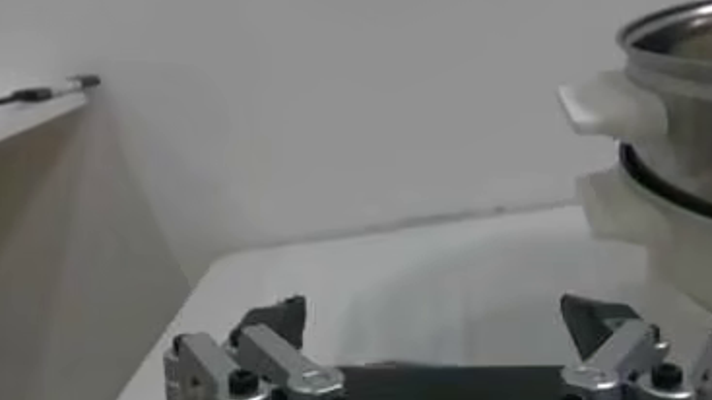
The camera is 0.293 m above the table.
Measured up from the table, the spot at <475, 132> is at 0.094 m.
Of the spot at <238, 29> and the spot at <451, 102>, the spot at <238, 29> is higher.
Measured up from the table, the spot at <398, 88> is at 0.153 m.
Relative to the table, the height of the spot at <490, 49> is 0.179 m.
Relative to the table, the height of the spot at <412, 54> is 0.185 m.
